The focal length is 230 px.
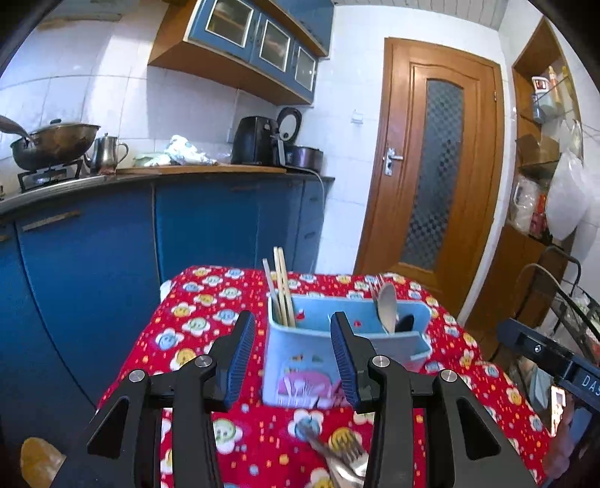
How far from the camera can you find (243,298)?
0.41 m

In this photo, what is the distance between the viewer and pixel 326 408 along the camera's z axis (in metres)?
0.22

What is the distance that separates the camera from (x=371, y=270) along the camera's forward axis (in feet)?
5.04

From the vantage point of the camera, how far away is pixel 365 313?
24.7 centimetres

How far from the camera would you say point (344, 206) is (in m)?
1.54

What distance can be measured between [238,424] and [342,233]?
4.931ft

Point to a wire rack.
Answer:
(574, 300)

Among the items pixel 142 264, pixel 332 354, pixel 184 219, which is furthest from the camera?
pixel 184 219

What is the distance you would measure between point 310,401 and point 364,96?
1.66m

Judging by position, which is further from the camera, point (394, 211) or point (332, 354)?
point (394, 211)

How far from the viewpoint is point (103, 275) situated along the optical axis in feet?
1.36

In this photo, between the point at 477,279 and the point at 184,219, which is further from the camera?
the point at 477,279

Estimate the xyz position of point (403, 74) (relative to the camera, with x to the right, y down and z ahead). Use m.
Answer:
(0.708, -1.187, 1.031)

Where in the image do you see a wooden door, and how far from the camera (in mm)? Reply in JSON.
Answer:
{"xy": [431, 176], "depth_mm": 1193}

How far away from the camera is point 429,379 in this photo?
6.8 centimetres

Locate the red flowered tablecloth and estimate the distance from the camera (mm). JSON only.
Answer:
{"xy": [195, 323], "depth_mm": 315}

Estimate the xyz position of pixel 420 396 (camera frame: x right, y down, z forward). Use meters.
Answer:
(0.043, 0.048, 0.061)

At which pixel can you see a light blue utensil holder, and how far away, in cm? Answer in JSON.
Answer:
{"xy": [300, 356], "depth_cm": 19.0}

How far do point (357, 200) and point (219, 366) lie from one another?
153.7 centimetres

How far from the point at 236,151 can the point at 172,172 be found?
72.4cm

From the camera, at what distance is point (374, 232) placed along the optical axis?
1.45 m

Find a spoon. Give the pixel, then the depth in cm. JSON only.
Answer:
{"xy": [387, 306], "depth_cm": 23.7}
